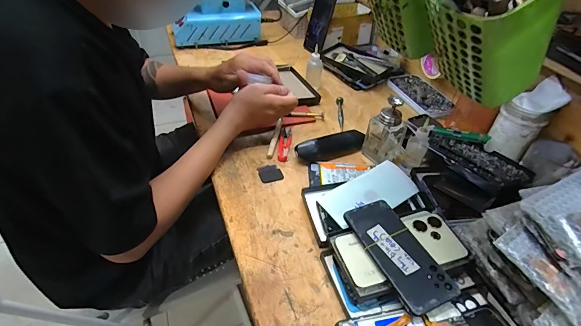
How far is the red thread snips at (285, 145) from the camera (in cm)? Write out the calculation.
Edges: (289, 127), (281, 162)
Physical size: about 6.9 cm
Size in pixels = sqrt((289 - 281)^2 + (162 - 127)^2) = 36 px
Focal length: about 340 px
Distance = focal length * physical size / size in pixels = 340 * 6.9 / 36 = 65.2 cm
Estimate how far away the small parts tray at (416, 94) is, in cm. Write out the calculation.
Edges: (392, 76), (445, 116)
Physical size: about 16.0 cm
Size in pixels = sqrt((445 - 392)^2 + (116 - 76)^2) = 66 px
Distance = focal length * physical size / size in pixels = 340 * 16.0 / 66 = 82.4 cm
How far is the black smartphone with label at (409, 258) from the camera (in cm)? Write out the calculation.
Edges: (364, 204), (438, 306)
Physical size: about 16.5 cm
Size in pixels = sqrt((438 - 364)^2 + (306 - 204)^2) = 126 px
Distance = focal length * physical size / size in pixels = 340 * 16.5 / 126 = 44.5 cm
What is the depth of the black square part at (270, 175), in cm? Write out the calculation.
Edges: (258, 176), (281, 171)
Physical size: about 4.1 cm
Size in pixels = sqrt((281 - 258)^2 + (176 - 171)^2) = 24 px
Distance = focal length * physical size / size in pixels = 340 * 4.1 / 24 = 58.1 cm
